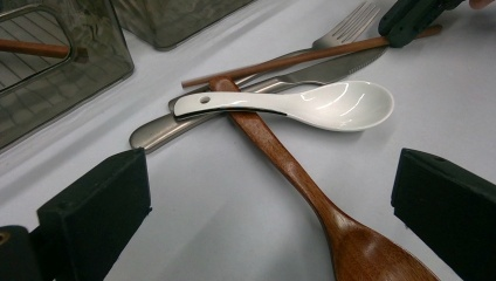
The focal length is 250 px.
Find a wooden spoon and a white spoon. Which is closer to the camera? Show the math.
Wooden spoon: pixel (369, 259), depth: about 10.4 cm
White spoon: pixel (349, 105), depth: about 16.3 cm
Comparison: 10.4 < 16.3
Closer: wooden spoon
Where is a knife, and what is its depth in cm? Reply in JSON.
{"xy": [163, 129], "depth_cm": 15.3}
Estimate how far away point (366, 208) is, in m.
0.14
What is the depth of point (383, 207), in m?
0.14
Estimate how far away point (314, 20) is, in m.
0.25
